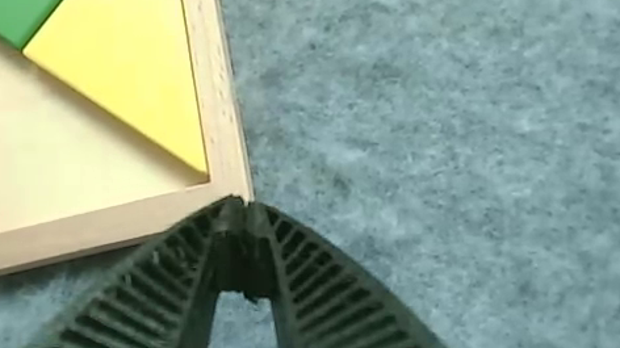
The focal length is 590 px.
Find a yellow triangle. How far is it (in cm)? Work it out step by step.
Position in the image: (113, 41)
Endpoints: (24, 52), (184, 27)
Span in the image = √((184 - 24)² + (52 - 27)²) = 162 px
True span ≈ 4.7 cm
Depth = focal length × true span / span in the image = 590 × 4.7 / 162 = 17.1 cm
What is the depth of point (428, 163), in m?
0.153
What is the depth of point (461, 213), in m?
0.148
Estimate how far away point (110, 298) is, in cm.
9.3
